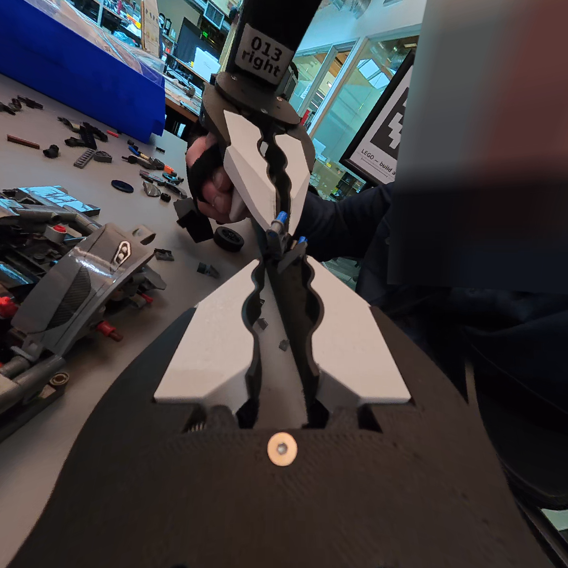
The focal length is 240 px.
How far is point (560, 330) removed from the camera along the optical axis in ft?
0.714

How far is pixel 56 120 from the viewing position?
336 millimetres

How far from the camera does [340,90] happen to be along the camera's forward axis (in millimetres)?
3746

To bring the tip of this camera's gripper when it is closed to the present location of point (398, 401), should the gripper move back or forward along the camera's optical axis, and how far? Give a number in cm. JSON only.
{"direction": "back", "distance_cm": 9.0}

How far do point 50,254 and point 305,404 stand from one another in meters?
0.210

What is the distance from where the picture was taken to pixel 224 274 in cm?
28.5

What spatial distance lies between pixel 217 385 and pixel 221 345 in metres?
0.014

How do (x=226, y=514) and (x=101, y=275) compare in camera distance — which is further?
(x=101, y=275)

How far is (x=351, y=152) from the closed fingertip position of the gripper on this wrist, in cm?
75.9

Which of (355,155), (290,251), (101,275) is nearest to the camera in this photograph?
(101,275)

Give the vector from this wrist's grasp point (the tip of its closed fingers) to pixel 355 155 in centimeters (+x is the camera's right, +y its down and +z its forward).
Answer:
(22.7, -39.2, 60.4)

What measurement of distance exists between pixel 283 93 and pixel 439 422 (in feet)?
6.328

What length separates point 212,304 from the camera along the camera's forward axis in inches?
3.74

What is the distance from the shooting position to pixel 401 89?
661 mm

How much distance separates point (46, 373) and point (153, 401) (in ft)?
0.251

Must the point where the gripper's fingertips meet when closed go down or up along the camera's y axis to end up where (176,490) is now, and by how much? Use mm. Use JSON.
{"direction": "down", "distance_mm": 53}

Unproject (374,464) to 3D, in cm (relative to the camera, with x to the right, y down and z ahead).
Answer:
(1.8, 3.6, 4.7)

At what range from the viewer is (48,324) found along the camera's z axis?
0.095 meters

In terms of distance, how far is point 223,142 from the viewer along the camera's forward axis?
0.492 ft

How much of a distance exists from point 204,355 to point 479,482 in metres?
0.071

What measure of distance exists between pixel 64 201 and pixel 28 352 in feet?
0.610

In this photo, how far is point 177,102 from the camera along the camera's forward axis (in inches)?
53.63

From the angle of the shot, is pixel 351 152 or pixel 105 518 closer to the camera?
pixel 105 518

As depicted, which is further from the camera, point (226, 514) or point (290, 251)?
point (290, 251)

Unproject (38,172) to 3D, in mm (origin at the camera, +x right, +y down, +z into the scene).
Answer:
(-247, -113, 240)

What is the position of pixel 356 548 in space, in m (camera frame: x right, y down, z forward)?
(0.011, 0.042, 0.038)

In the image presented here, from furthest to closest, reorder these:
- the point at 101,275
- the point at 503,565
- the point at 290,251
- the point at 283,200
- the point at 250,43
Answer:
the point at 250,43, the point at 283,200, the point at 290,251, the point at 101,275, the point at 503,565
